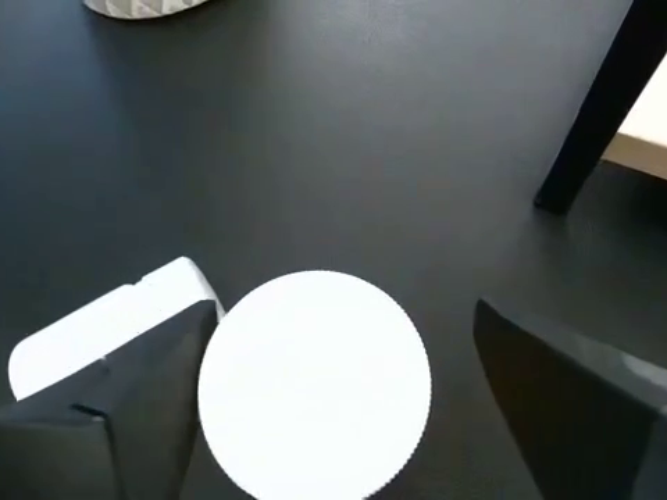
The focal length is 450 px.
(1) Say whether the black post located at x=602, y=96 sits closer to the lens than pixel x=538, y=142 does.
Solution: Yes.
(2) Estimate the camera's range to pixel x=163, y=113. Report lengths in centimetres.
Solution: Roughly 21.4cm.
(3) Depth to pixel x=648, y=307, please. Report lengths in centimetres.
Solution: It's about 14.9cm away.
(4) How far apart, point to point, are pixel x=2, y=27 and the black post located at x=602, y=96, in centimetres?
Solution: 32.2cm or so.
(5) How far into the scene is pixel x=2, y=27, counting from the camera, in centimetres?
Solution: The depth is 26.2cm.
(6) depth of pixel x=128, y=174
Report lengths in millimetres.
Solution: Somewhere near 200mm.
